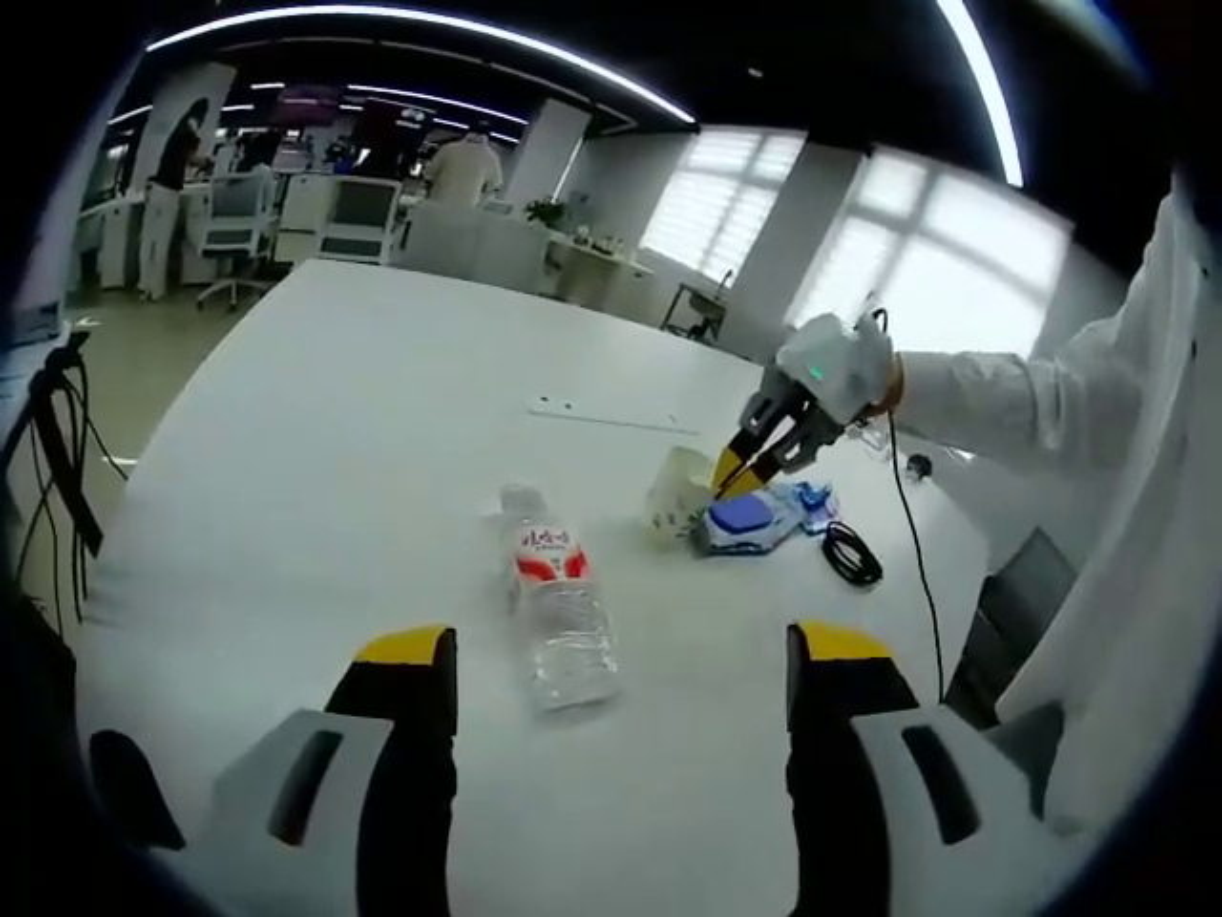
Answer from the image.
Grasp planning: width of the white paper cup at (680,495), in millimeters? Around 49 millimeters.
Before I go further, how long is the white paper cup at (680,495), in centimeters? Around 9.3 centimeters.
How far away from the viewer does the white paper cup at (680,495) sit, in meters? Around 0.358 meters.
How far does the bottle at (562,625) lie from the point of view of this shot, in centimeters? Around 22.5 centimeters.
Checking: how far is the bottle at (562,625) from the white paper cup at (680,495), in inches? Around 6.8 inches.
